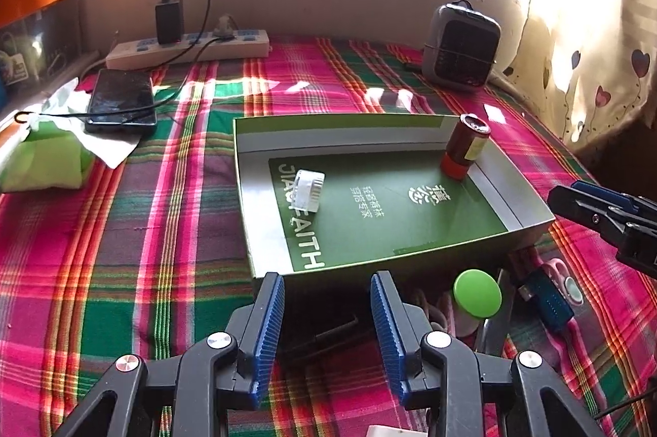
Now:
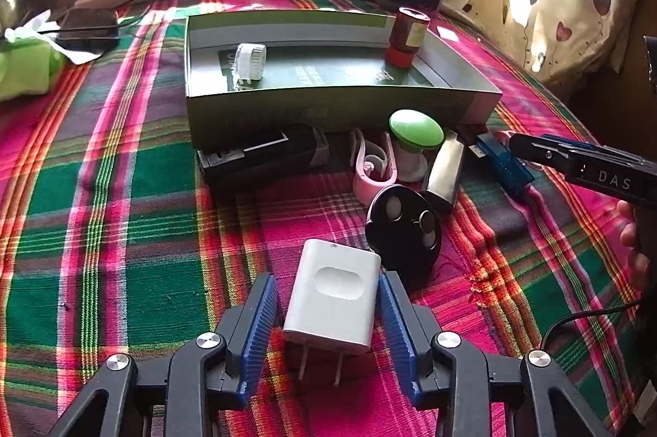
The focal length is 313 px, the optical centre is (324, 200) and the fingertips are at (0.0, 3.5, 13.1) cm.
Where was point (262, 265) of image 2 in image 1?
[332, 435]
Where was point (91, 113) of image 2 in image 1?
[134, 233]
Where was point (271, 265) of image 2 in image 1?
[339, 435]
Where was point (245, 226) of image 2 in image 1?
[314, 398]
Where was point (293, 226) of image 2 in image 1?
[359, 396]
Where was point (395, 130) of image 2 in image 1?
[458, 300]
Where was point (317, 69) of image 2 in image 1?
[374, 190]
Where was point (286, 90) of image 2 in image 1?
[353, 267]
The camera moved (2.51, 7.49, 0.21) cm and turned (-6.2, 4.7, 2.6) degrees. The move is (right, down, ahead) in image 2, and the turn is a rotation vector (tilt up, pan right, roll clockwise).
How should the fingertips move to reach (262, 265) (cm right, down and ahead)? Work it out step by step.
Same point in image 1: (332, 435)
Lens distortion: too large to triangulate
Depth ≈ 13.5 cm
Right of the camera ≈ -2.8 cm
Down from the camera ≈ 2.9 cm
From the fingertips = (right, down, depth) - fingertips = (-2.8, 2.9, 13.5) - (0.0, 3.5, 13.1) = (-2.8, -0.6, 0.4) cm
Between the fingers? maybe
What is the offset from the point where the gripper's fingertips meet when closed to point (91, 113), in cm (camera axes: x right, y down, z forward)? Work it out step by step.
Same point in image 1: (134, 233)
Lens distortion: too large to triangulate
Depth ≈ 17.9 cm
Right of the camera ≈ -17.4 cm
Down from the camera ≈ -6.5 cm
From the fingertips = (right, down, depth) - fingertips = (-17.4, -6.5, 17.9) - (0.0, 3.5, 13.1) = (-17.4, -10.0, 4.8) cm
Between the fingers? no
